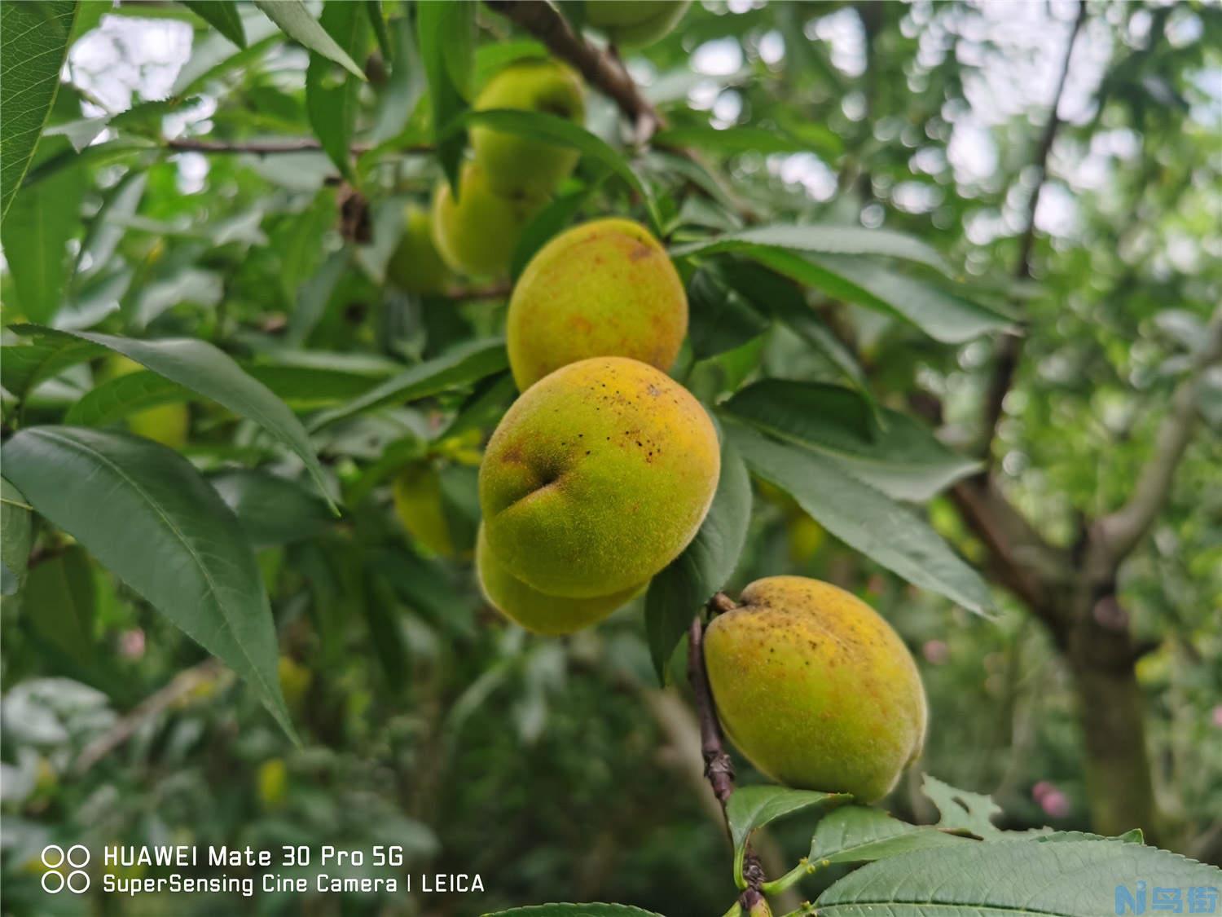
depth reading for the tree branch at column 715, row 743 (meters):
0.296
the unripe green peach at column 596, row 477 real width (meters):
0.053
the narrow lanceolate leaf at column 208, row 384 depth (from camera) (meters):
0.292
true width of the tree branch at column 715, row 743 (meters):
0.005
